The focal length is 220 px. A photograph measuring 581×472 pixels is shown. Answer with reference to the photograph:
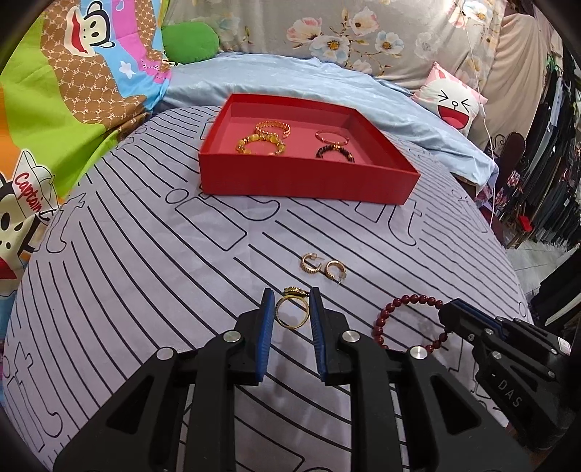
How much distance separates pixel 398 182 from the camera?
226mm

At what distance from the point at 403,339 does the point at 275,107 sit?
402mm

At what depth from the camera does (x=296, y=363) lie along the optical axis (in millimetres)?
131

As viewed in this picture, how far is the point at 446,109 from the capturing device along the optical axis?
816mm

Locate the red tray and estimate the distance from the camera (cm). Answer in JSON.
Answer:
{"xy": [309, 185], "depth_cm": 22.2}

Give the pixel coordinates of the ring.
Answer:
(292, 315)

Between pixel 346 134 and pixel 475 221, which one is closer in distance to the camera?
pixel 475 221

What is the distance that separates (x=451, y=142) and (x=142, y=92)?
88.4 centimetres

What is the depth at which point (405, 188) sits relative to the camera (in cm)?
23.6

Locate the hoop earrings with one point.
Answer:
[330,276]

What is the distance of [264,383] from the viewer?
11.8 cm

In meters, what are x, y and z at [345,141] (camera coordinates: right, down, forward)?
(0.096, -0.164, 0.355)

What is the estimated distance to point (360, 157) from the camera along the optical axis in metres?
0.328

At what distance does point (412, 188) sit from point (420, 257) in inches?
3.35

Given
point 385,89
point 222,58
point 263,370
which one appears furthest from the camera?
point 385,89

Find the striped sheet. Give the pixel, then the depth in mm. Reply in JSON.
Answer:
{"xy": [145, 291], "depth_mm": 143}

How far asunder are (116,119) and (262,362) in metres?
0.462

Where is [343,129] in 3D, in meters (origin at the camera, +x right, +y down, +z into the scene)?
(0.107, -0.215, 0.403)

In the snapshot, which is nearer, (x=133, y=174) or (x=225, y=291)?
(x=225, y=291)

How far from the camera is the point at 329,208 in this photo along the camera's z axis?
0.233m

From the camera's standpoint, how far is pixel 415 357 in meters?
0.061
